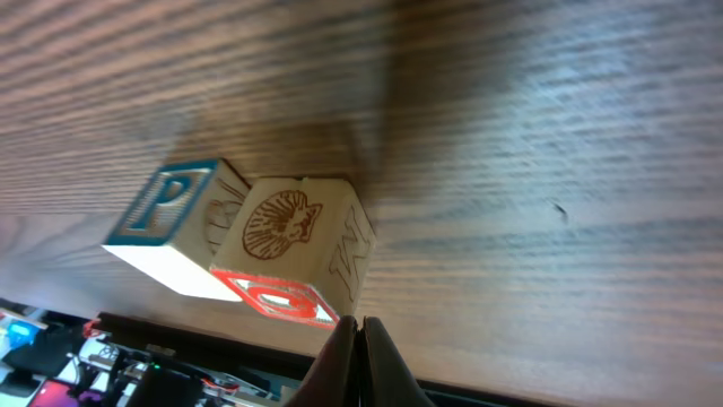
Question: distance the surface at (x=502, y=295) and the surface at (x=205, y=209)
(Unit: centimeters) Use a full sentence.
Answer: In the real scene, the surface at (x=502, y=295) and the surface at (x=205, y=209) are separated by 9.9 cm, point to point.

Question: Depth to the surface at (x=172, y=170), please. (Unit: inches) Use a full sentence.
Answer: The surface at (x=172, y=170) appears at a camera distance of 4.4 in.

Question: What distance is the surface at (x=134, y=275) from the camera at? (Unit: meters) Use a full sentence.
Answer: The surface at (x=134, y=275) lies at roughly 0.247 m from the camera.

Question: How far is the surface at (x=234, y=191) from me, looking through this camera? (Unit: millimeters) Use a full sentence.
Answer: The surface at (x=234, y=191) has a depth from the camera of 107 mm.

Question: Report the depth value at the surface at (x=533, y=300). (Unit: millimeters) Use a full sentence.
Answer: From the viewpoint of this photo, the surface at (x=533, y=300) is 122 mm away.

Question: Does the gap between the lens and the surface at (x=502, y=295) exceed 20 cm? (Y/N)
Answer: N.

